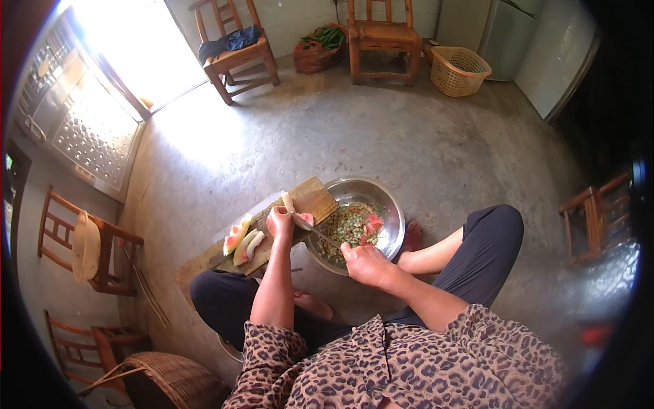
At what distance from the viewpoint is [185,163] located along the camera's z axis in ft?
3.377

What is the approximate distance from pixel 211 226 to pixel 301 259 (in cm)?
46.0

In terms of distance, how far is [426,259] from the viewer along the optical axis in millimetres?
516

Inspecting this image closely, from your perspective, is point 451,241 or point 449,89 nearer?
point 451,241

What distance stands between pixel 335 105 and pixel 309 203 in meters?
0.662

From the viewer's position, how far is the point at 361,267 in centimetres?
38.2

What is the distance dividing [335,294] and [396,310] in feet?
0.787

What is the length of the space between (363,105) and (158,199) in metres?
1.300

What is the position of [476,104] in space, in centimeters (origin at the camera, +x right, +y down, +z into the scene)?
(97.0, -56.2, 100.4)

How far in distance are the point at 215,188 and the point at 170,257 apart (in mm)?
443

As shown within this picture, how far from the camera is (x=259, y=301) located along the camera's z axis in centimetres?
34.9

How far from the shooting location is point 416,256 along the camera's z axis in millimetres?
568

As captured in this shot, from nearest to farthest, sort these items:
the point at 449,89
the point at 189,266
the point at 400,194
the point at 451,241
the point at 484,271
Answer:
the point at 484,271 < the point at 451,241 < the point at 189,266 < the point at 400,194 < the point at 449,89

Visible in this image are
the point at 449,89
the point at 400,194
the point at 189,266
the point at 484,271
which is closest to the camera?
the point at 484,271

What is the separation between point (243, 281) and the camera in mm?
377

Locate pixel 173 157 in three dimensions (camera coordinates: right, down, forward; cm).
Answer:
(-96.6, -21.9, 106.9)

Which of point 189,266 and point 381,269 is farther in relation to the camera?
point 189,266

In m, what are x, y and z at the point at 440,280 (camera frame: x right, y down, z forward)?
(0.259, 0.199, 0.389)

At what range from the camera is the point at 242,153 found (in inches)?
39.12

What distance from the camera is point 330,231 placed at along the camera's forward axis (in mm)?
787

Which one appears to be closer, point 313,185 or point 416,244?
point 313,185

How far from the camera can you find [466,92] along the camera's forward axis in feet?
3.191

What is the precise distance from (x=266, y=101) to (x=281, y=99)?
0.088m
